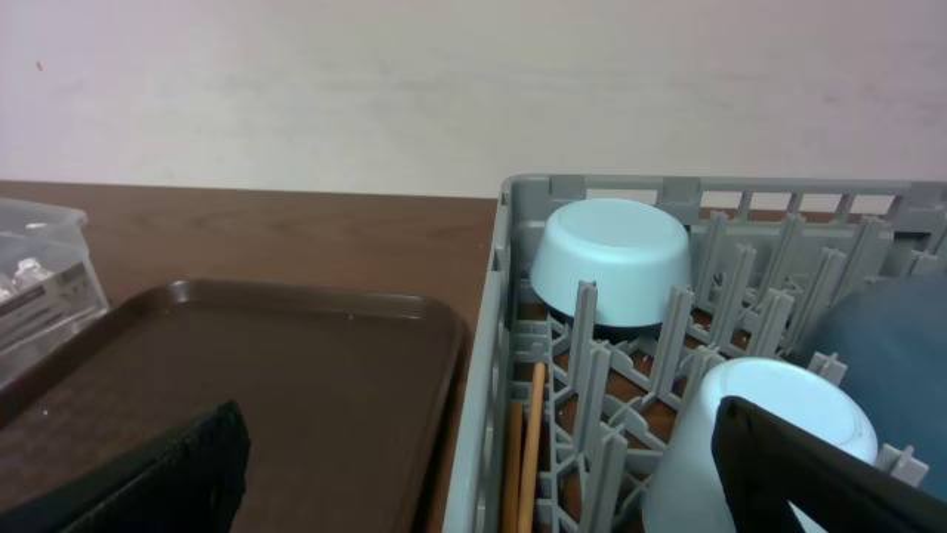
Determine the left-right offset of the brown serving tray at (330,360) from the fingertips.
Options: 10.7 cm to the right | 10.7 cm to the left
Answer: 10.7 cm to the left
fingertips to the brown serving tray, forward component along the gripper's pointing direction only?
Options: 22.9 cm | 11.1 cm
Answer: 22.9 cm
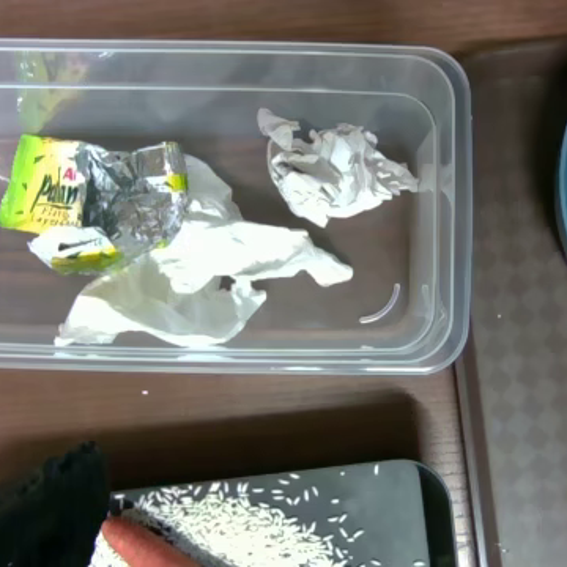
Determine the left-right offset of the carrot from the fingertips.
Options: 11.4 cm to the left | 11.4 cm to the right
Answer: 11.4 cm to the left
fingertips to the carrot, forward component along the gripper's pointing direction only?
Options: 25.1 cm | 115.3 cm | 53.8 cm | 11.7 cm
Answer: 11.7 cm
